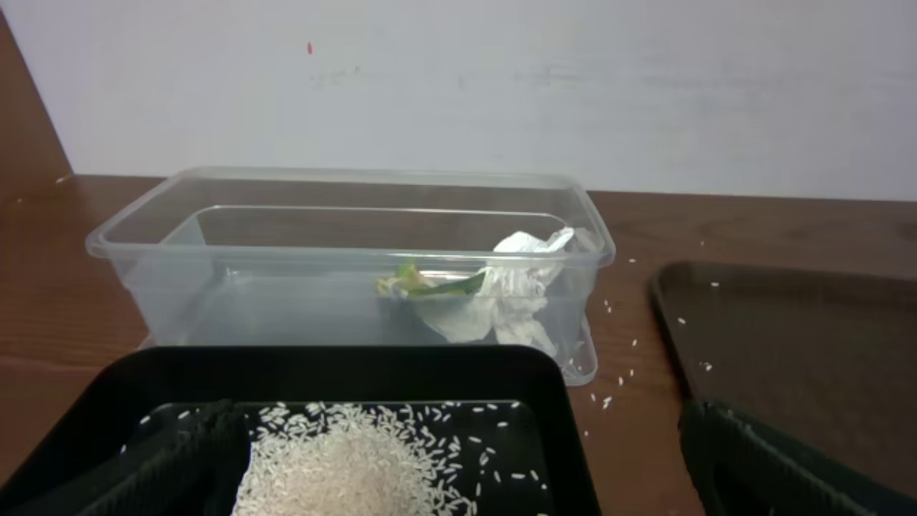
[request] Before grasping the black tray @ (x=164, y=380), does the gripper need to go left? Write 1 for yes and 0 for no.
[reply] 1
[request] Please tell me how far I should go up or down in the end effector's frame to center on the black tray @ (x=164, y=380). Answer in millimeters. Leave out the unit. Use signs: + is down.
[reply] 125
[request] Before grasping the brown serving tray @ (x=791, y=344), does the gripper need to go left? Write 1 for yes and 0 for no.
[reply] 0
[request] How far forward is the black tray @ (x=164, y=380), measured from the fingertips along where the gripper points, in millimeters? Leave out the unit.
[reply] 156
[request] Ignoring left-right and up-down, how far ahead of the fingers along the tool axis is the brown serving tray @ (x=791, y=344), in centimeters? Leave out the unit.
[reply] 22.3
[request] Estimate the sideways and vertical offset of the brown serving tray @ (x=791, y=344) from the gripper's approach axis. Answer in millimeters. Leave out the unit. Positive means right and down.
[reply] (256, 146)
